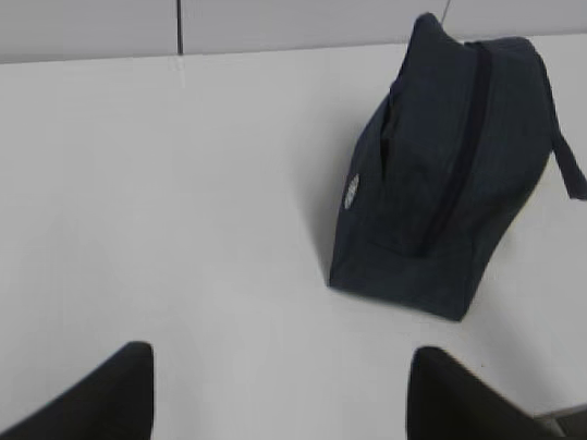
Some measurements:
[request] Determine the left-right offset of the lunch bag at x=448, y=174 from the fingertips. Measure in cm.
[reply] 11 centimeters right
[request] How far forward of the tool tip is the lunch bag, along the tool axis (cm)?
[reply] 24 centimeters
